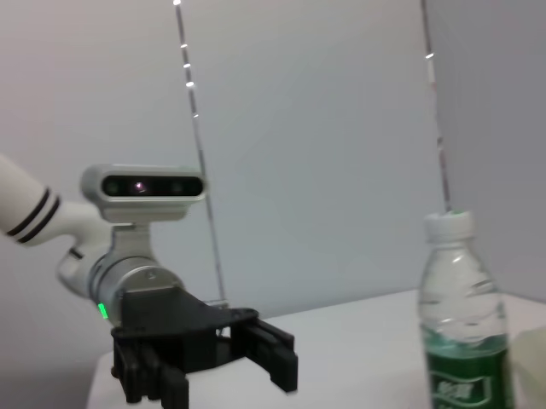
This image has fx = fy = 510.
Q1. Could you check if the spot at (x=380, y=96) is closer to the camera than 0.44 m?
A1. Nope.

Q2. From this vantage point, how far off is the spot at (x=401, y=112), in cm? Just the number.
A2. 87.6

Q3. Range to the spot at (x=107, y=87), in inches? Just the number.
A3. 30.8

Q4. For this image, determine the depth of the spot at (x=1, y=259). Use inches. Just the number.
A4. 29.0

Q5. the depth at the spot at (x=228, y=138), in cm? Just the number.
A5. 82.3

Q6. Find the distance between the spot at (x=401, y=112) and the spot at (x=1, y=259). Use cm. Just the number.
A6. 65.8

